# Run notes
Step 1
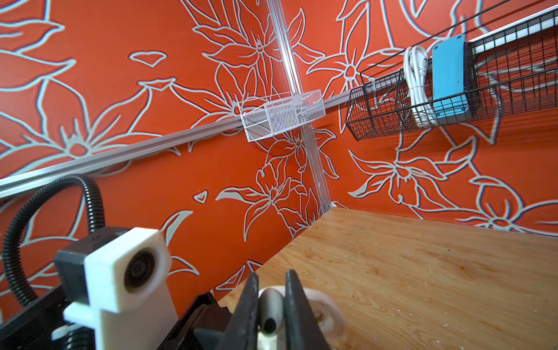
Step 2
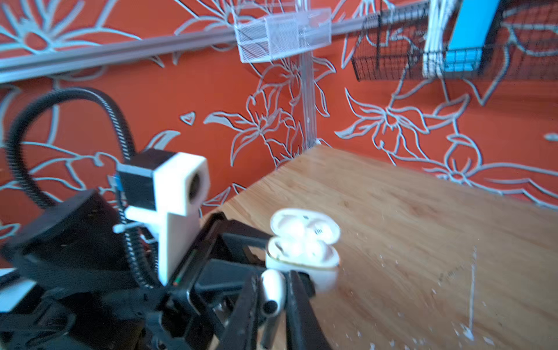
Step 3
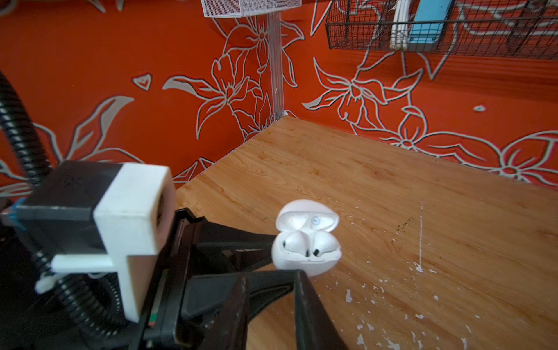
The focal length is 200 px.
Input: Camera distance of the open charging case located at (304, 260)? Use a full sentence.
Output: From where the picture was taken, the open charging case located at (304, 260) is about 12.9 cm away.
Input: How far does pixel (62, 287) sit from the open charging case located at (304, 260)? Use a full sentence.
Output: A straight line from the open charging case located at (304, 260) to pixel (62, 287) would be 12.8 cm long.
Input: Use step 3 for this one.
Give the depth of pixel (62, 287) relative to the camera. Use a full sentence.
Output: Pixel (62, 287) is at a depth of 9.5 cm.
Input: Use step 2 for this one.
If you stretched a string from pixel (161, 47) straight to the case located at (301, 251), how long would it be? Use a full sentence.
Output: The case located at (301, 251) lies at a distance from pixel (161, 47) of about 52.0 cm.
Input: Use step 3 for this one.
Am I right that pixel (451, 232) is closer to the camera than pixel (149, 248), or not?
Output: no
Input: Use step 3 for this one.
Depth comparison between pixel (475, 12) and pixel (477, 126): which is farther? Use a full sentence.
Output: Between pixel (477, 126) and pixel (475, 12), the one that lies farther from the camera is pixel (477, 126).
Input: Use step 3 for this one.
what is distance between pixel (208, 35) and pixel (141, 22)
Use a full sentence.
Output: Pixel (141, 22) lies at a distance from pixel (208, 35) of about 16.9 cm.
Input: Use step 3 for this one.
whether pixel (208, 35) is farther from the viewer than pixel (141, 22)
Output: yes
